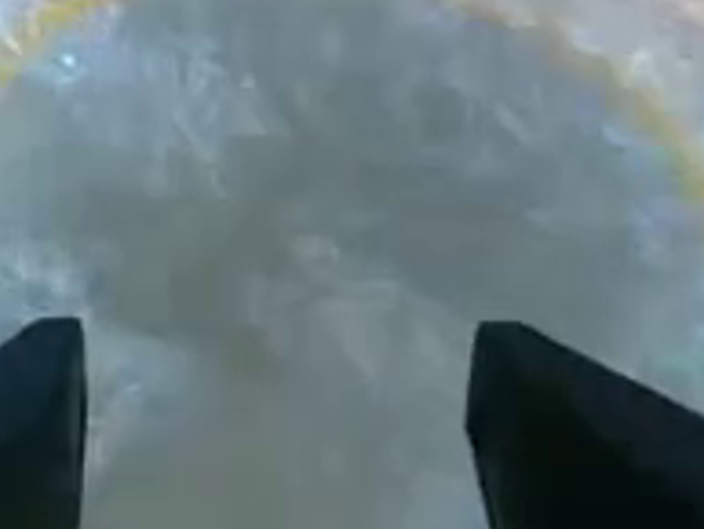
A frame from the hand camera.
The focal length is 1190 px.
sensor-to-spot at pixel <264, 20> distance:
10.2 centimetres
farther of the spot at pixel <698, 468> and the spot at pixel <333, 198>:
The spot at pixel <333, 198>
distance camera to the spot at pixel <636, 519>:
8.1 centimetres
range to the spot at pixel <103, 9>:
10.1 centimetres
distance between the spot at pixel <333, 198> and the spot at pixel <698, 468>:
4.0 centimetres
